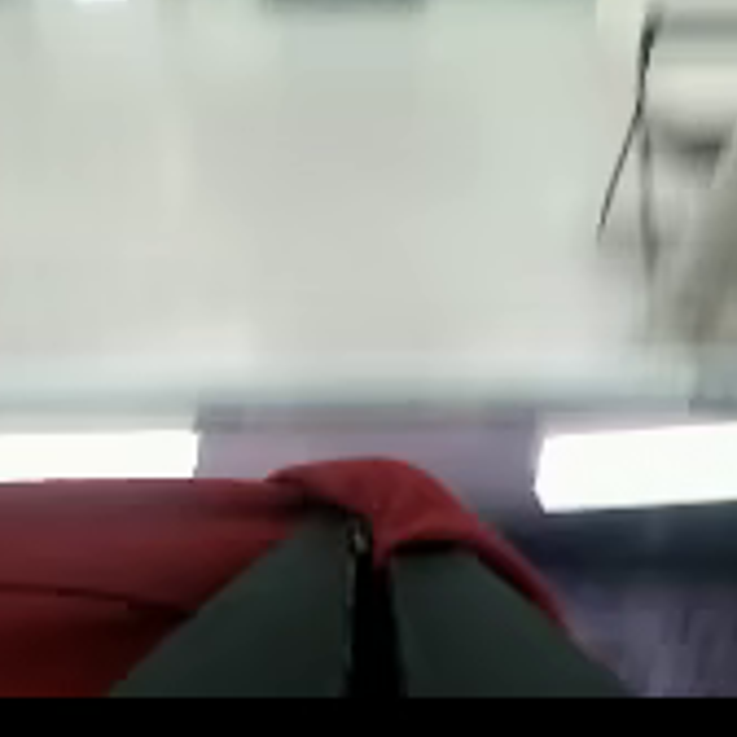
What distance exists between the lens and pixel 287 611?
0.115 metres

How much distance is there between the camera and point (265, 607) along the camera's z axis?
0.117m

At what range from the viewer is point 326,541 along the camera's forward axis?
0.143 metres

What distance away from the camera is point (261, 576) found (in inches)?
4.90

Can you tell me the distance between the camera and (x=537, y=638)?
0.110 metres

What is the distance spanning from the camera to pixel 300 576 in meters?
0.127

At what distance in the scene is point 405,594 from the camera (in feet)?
0.425

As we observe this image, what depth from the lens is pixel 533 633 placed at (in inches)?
4.38
